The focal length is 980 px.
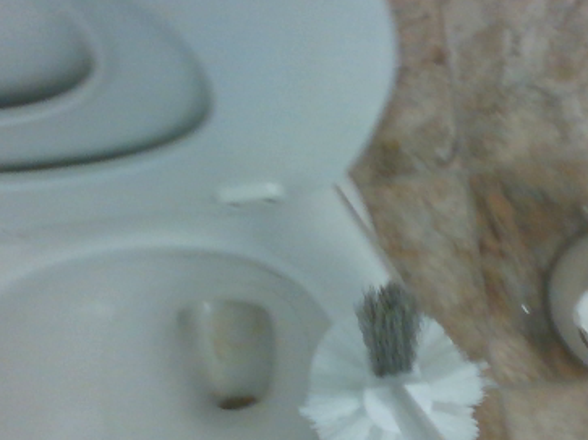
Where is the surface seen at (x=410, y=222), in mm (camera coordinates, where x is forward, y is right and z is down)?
(813, 97, 2)

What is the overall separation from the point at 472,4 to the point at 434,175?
0.148m

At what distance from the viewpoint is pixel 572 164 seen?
2.630 feet

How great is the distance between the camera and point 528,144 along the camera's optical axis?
0.808 metres

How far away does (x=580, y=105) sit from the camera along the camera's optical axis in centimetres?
80.6

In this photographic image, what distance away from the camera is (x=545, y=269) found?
0.798 meters

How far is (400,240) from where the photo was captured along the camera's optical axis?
2.667ft

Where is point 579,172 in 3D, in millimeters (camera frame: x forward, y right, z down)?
(800, 233, -39)

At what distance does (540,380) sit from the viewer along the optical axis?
79.1 centimetres

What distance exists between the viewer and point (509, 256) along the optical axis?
0.801 metres

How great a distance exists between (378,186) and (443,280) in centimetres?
9.5

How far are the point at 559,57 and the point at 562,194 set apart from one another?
115mm

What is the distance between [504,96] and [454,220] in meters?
0.112

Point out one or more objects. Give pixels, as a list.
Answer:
- bristles [391,329]

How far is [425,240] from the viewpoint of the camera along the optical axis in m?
0.809
